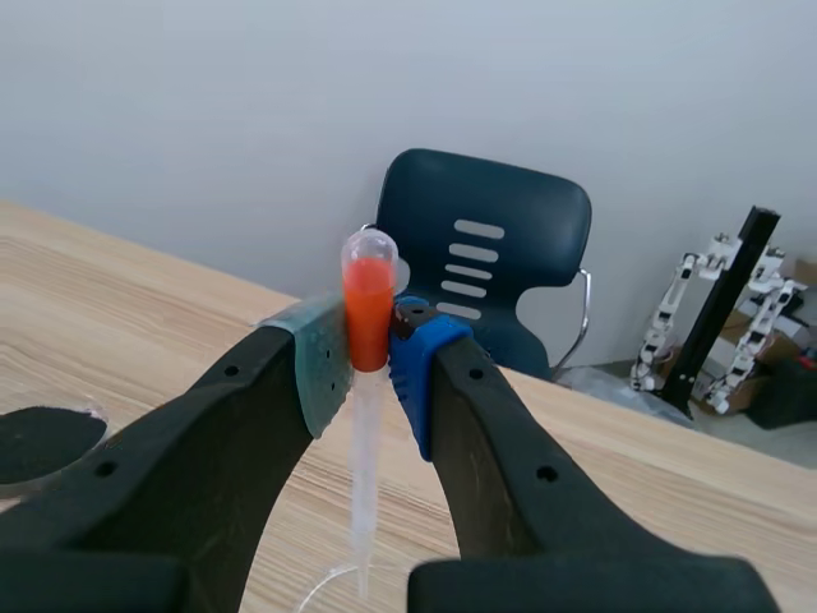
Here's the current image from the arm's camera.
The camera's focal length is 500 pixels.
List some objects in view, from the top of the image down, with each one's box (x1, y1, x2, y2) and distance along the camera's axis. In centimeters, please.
1. dark blue chair: [377, 149, 591, 379]; 108.3 cm
2. cardboard box: [719, 300, 809, 367]; 174.3 cm
3. cardboard box: [657, 342, 770, 415]; 172.4 cm
4. clear plastic bag: [557, 367, 694, 429]; 160.8 cm
5. clear petri dish: [0, 387, 110, 510]; 34.2 cm

